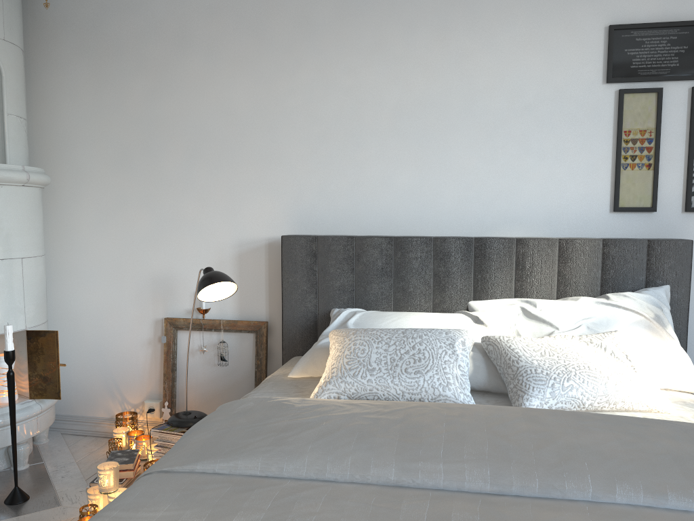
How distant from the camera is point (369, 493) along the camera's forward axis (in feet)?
4.22

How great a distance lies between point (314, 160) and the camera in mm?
2773

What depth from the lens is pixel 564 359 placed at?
6.30 feet

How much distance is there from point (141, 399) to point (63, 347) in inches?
19.7

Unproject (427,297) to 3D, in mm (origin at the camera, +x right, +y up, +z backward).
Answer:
(346, -111, -2566)

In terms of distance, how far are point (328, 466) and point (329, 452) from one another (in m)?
0.04

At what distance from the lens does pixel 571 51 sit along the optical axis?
8.26 feet

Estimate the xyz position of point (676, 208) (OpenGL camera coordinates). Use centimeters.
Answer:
(137, 26, -249)

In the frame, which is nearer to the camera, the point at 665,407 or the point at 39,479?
the point at 665,407

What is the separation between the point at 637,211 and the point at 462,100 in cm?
87

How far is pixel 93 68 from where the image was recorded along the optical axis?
2.94 meters

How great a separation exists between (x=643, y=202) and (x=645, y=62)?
57cm

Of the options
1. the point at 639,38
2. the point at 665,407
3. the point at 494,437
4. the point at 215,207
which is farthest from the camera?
the point at 215,207

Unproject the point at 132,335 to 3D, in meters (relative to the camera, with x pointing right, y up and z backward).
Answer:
(-1.08, -0.32, -3.04)

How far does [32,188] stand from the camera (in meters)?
2.67

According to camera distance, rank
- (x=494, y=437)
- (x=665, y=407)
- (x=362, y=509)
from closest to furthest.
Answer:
(x=362, y=509) < (x=494, y=437) < (x=665, y=407)

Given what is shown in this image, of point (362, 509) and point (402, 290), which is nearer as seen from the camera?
point (362, 509)

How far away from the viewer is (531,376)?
1.86 m

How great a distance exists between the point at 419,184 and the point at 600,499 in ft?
5.54

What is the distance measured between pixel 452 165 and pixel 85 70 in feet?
6.08

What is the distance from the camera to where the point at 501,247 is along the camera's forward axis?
2.48 metres

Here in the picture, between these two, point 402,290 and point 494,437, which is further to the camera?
point 402,290

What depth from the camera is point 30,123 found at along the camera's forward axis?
3.04 m
